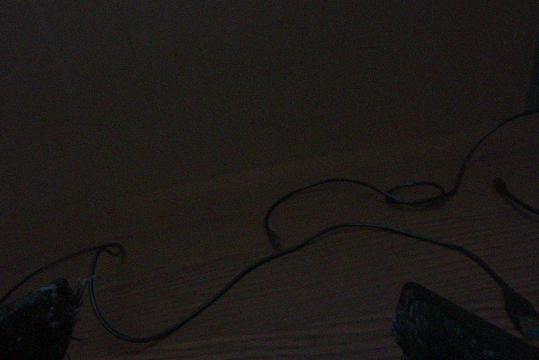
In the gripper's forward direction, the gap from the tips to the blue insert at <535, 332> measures 10.1 centimetres.
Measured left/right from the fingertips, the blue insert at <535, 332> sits 21.8 centimetres right.
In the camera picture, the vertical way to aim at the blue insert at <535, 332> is down.
